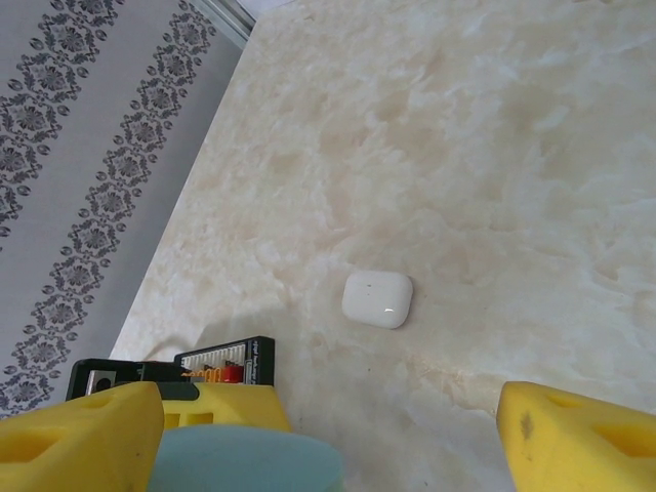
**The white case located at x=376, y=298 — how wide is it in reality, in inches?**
2 in

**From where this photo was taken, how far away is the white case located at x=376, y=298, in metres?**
0.32 m

